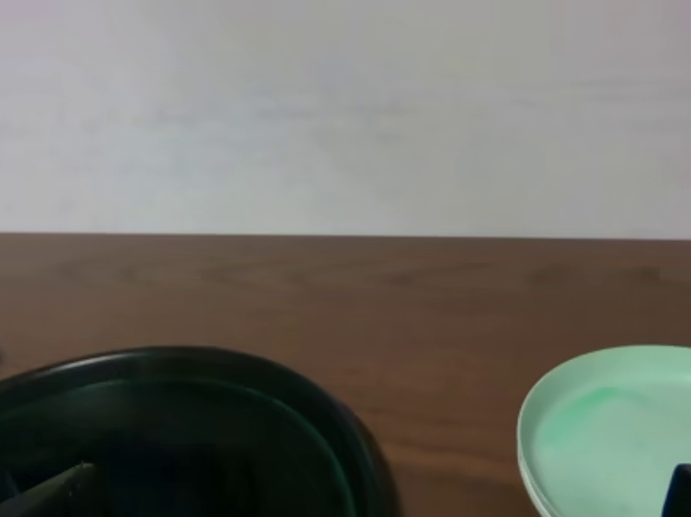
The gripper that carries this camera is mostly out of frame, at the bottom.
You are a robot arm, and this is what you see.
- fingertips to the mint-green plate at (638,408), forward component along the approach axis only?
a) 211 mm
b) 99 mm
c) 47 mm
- a)
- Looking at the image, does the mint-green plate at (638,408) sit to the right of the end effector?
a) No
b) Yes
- b)
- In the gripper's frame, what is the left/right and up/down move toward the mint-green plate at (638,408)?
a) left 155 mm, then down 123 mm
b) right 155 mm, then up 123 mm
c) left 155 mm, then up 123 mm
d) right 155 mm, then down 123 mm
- d)
